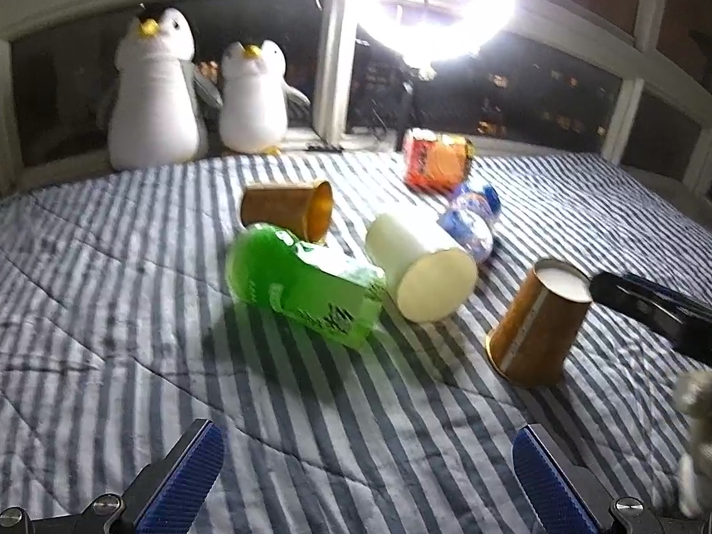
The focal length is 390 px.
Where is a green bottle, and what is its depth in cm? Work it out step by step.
Pixel: (330, 291)
Edge pixels: (289, 318), (320, 245)
Size in the image = √((320 − 289)² + (318 − 245)²) = 79 px
Physical size ≈ 6.0 cm
Depth = focal length × physical size / size in the image = 390 × 6.0 / 79 = 29.6 cm
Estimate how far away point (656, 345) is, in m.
0.354
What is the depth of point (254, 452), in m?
0.223
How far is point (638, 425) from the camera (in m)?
0.269
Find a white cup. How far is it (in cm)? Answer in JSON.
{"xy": [431, 274], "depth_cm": 30.5}
